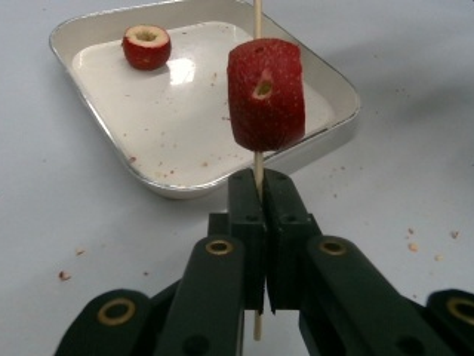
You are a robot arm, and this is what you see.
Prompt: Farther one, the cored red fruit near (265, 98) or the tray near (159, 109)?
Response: My answer is the tray.

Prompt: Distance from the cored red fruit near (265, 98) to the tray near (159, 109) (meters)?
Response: It comes to 0.12 m.

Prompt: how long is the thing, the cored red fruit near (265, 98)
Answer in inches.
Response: Approximately 1 in.

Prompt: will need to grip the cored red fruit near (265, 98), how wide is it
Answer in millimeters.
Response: It's about 19 mm across.

